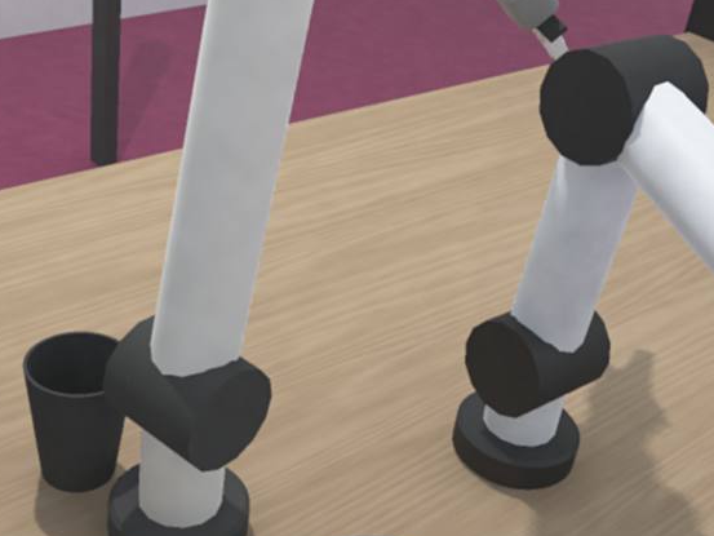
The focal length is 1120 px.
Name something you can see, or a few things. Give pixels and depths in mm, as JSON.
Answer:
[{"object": "cup", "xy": [70, 420], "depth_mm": 914}]

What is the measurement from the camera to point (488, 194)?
156.5cm

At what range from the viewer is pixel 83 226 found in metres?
1.34

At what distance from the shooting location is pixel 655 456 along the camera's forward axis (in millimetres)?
1116

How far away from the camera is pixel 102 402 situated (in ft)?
2.99

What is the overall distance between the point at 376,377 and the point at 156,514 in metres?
0.33

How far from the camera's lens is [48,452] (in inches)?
37.22

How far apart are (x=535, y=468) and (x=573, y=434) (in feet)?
0.22

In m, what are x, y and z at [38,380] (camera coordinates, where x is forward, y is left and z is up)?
(0.959, 0.271, -0.095)

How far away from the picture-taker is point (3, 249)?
1.28 meters

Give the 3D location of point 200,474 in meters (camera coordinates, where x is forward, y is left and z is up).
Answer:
(0.880, 0.122, -0.161)

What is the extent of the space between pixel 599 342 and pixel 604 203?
0.554ft

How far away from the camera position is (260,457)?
3.404 feet

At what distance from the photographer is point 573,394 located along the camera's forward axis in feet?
3.90
